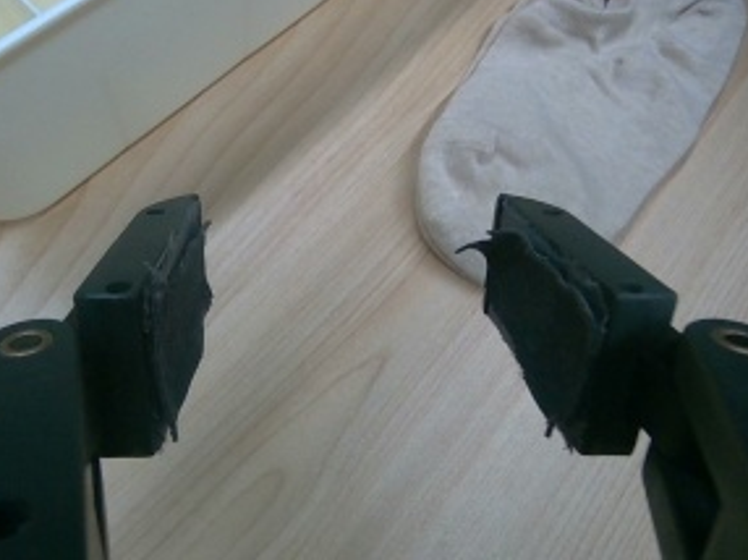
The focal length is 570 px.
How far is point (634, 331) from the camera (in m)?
0.076
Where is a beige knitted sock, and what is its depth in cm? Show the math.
Location: (563, 129)
Edges: (489, 36), (661, 178)
Size in the image = sqrt((661 - 489)**2 + (178 - 36)**2) = 223 px
True size ~ 8.9 cm
Distance from the camera = focal length * true size / size in the image = 570 * 8.9 / 223 = 22.7 cm
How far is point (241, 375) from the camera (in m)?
0.180
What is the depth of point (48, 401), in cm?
6.3
